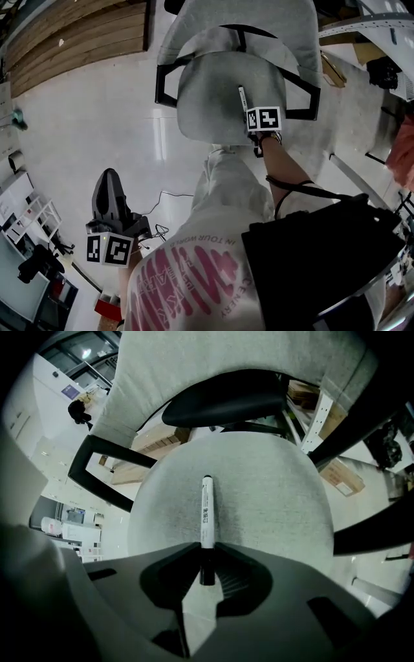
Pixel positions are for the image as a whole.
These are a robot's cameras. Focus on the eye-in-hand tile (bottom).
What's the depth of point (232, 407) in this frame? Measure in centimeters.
25.4 centimeters.
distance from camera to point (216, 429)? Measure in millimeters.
783 millimeters.
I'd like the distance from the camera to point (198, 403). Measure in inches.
11.3 inches.
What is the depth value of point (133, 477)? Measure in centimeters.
102.5 centimeters.
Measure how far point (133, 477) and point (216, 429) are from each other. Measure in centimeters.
109.3 centimeters.
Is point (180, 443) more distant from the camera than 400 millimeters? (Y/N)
Y.
